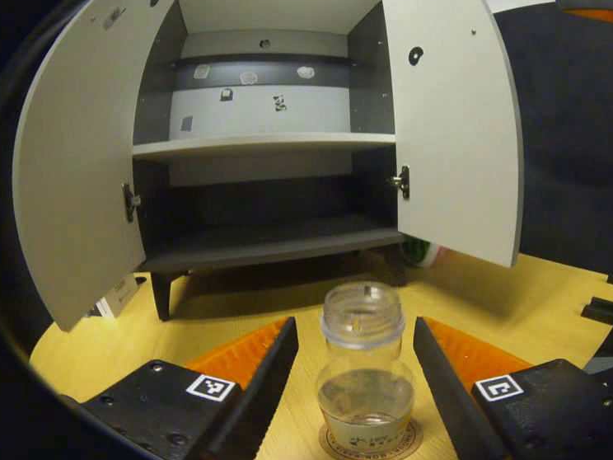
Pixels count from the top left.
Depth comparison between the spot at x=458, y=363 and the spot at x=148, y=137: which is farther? spot at x=148, y=137
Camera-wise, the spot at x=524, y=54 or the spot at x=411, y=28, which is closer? spot at x=411, y=28
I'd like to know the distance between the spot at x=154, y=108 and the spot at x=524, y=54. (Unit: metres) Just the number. 1.291
